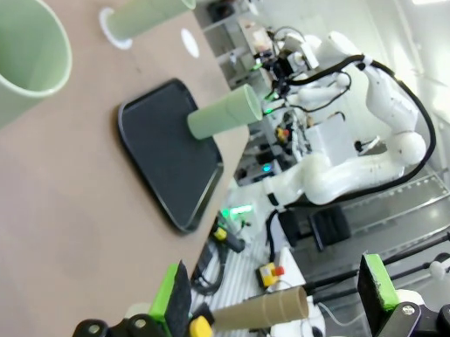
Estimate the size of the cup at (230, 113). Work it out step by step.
Physical size: about 17.2 cm
Endpoints: (191, 133), (258, 100)
Size in the image = sqrt((258 - 191)^2 + (133 - 100)^2) = 75 px
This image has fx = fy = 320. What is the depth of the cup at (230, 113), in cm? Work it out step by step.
Depth = focal length * physical size / size in the image = 320 * 17.2 / 75 = 73.4 cm
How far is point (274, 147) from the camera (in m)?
2.628
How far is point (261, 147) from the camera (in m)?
2.846
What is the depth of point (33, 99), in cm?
16.8
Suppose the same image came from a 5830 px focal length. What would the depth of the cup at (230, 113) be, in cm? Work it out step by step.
Depth = focal length * physical size / size in the image = 5830 * 17.2 / 75 = 1337.0 cm
